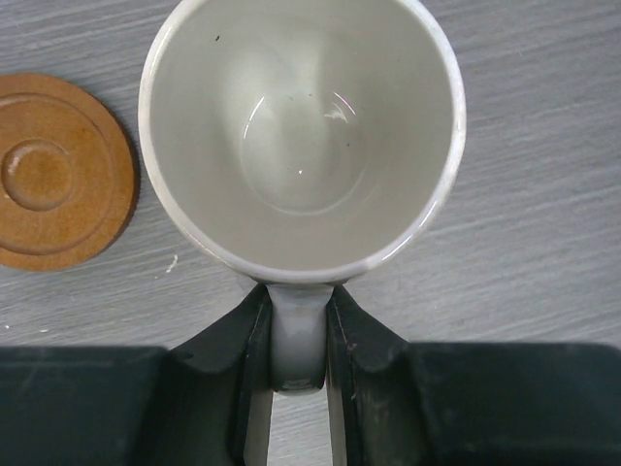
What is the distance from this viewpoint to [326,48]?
0.128 metres

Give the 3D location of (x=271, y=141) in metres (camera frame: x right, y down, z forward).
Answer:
(-0.014, -0.040, 0.157)

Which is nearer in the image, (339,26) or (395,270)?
(339,26)

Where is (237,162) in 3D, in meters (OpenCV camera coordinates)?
(-0.027, -0.030, 0.152)

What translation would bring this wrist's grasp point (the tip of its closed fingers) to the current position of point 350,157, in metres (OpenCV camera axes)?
(0.021, -0.050, 0.006)

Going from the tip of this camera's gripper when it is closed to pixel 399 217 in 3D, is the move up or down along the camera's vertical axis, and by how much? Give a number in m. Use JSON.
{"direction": "up", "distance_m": 0.023}

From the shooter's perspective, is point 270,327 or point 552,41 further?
point 552,41

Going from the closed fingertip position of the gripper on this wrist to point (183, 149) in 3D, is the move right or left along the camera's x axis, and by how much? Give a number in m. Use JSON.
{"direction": "left", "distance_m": 0.035}

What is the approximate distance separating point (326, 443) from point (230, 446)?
0.201m

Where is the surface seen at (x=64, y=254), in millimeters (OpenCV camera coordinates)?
(-137, 10, 215)

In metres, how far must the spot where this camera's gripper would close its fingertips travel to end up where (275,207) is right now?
0.033

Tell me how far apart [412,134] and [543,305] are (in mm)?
192

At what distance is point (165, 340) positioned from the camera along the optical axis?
9.21 inches

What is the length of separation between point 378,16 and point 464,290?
0.602 feet

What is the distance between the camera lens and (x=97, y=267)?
8.95 inches

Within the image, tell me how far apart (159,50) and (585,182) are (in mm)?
257

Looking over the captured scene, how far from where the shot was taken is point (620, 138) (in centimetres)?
23.8

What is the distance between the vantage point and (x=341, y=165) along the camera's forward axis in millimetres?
157

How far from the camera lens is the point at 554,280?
24.4 centimetres

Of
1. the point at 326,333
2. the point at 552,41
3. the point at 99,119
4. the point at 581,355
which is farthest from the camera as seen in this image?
the point at 552,41

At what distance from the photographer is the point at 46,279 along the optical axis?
0.742 feet

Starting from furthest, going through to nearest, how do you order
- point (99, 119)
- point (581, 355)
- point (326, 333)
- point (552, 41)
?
point (552, 41) > point (99, 119) > point (326, 333) > point (581, 355)

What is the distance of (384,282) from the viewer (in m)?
0.238

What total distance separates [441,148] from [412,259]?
0.469 ft

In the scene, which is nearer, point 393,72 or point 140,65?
point 393,72

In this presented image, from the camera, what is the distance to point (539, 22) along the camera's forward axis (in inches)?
8.97

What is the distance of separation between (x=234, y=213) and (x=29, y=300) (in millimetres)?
175
